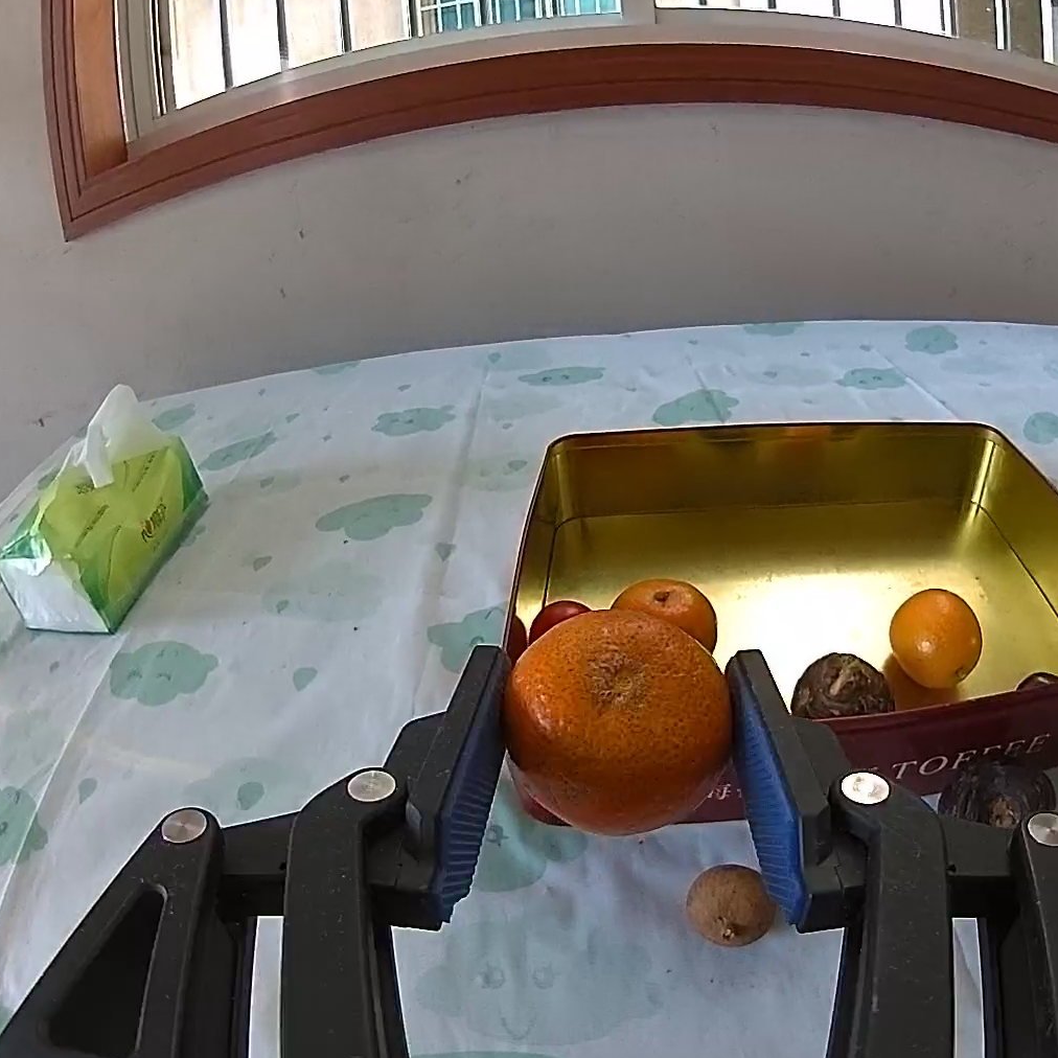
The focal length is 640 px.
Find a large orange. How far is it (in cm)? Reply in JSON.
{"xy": [620, 727], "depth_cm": 9.8}
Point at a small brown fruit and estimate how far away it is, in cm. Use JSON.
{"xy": [730, 911], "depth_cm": 14.5}
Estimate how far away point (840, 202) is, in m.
0.637
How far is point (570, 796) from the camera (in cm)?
9.8
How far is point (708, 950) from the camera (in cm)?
15.2
